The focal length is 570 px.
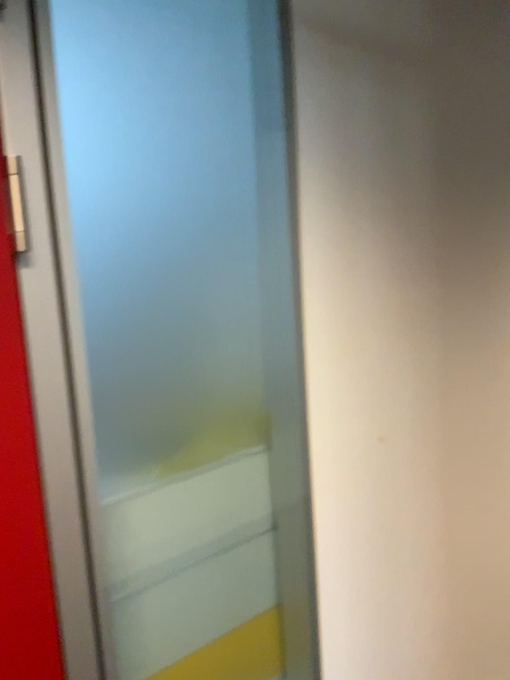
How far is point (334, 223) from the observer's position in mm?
1139

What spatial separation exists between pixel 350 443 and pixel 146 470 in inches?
17.5

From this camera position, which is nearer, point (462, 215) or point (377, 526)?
point (377, 526)

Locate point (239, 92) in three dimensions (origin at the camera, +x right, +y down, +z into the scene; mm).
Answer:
(-28, -450, 1076)

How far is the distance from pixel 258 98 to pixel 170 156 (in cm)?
21

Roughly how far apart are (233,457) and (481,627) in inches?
44.4

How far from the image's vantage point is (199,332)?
3.51ft

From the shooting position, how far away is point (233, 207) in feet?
3.60

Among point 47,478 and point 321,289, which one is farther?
point 321,289

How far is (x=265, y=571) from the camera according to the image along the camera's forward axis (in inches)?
48.5

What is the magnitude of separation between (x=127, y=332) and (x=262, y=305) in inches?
11.6

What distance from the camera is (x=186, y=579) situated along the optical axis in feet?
3.53

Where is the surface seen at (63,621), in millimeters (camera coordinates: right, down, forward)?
(-277, 421, 833)

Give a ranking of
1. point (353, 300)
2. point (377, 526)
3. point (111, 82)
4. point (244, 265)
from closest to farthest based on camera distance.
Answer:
point (111, 82) → point (244, 265) → point (353, 300) → point (377, 526)

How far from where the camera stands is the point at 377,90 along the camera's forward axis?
1.20 metres

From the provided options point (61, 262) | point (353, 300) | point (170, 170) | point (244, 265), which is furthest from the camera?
point (353, 300)

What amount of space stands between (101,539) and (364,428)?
23.4 inches

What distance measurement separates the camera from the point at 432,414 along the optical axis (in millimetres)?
1427

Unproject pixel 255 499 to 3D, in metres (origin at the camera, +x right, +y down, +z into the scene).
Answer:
(0.00, 0.34, 1.17)

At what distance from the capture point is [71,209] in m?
0.88

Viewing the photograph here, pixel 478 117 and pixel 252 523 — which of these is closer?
pixel 252 523

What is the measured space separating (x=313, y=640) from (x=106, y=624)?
477 millimetres

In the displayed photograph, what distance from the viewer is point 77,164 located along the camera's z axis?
0.90 metres
